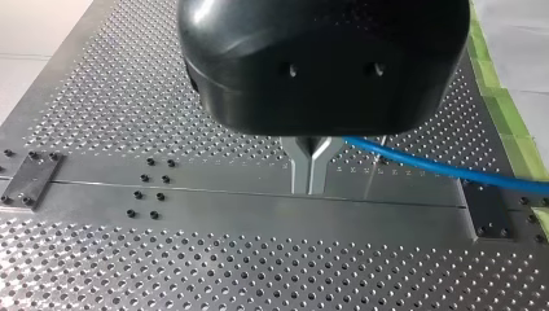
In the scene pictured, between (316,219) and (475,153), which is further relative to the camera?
(475,153)

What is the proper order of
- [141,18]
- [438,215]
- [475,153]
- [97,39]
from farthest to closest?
[141,18] > [97,39] > [475,153] > [438,215]

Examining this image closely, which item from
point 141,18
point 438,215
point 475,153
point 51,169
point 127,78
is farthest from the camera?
point 141,18

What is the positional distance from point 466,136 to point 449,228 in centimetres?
18.5

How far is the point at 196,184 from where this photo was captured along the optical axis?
553 mm

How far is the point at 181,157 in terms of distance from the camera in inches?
23.07

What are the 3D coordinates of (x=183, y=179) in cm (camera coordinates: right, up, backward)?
(-13.6, -1.7, -55.9)

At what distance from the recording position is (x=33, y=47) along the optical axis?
2.534ft

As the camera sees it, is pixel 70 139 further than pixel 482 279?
Yes

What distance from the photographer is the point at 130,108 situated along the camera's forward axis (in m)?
0.654

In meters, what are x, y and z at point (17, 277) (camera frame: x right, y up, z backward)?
(-0.306, -0.129, -0.461)

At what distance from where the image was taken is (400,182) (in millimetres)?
563

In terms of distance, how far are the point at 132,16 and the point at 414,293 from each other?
76.4 centimetres

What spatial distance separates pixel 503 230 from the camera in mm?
509

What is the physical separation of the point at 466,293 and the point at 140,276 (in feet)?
1.249

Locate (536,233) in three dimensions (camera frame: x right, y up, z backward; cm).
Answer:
(33.4, -8.6, -51.1)

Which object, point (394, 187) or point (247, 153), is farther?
point (247, 153)

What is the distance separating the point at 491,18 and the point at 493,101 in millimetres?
297

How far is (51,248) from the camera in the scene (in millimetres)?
489

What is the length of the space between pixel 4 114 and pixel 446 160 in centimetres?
70.6

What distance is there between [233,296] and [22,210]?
1.007 ft

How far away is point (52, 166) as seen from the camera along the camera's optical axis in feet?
1.858

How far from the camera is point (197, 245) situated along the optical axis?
1.611ft
